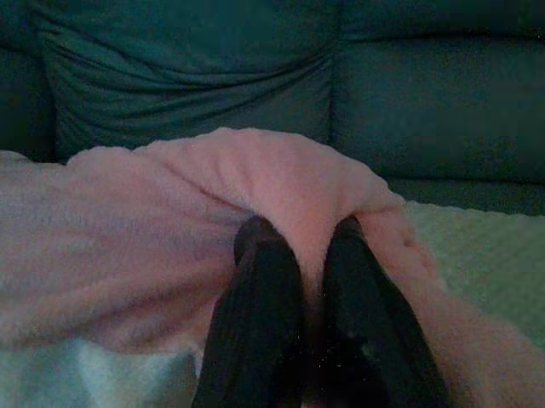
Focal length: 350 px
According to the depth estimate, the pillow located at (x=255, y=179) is 94 mm from the camera.
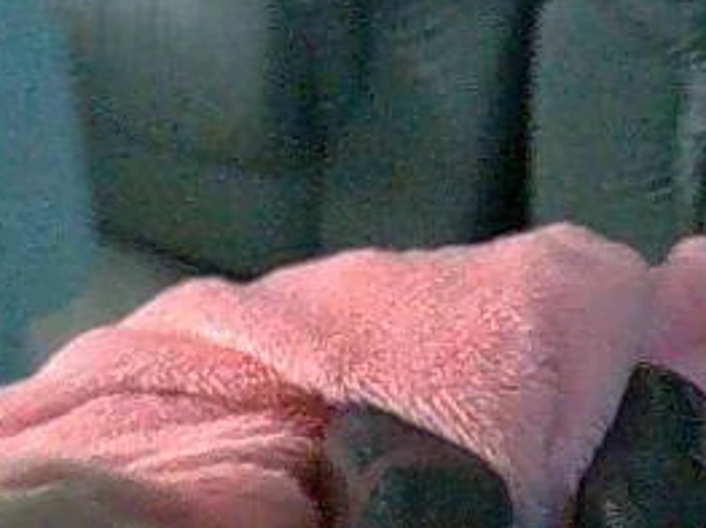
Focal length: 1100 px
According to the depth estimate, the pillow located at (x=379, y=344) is 97 mm from the camera.
